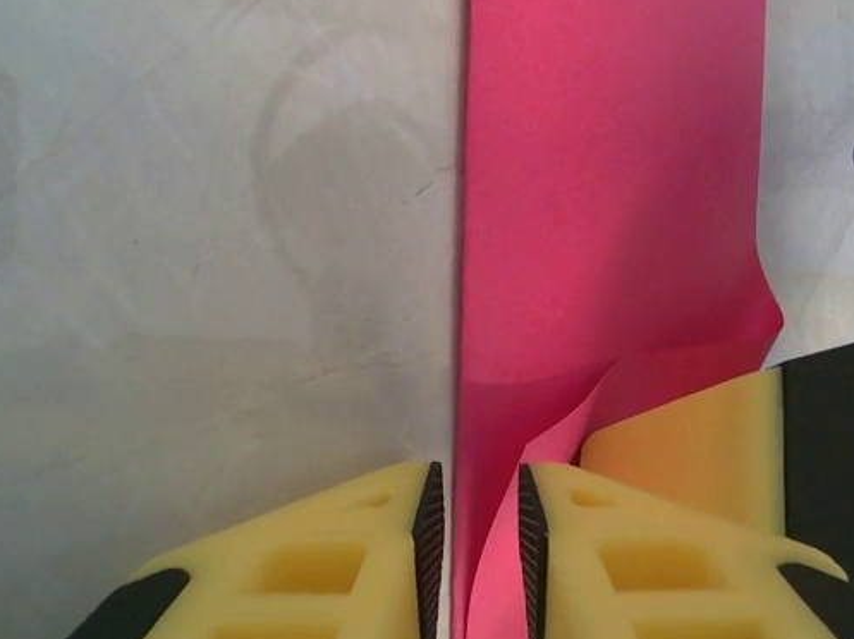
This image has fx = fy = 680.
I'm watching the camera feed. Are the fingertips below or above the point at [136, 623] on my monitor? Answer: above
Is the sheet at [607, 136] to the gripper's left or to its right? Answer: right
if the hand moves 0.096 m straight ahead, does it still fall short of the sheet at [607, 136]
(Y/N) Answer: N
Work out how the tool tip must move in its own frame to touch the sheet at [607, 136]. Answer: right by 0.023 m / up by 0.036 m / forward by 0.050 m
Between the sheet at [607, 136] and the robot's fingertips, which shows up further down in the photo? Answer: the robot's fingertips
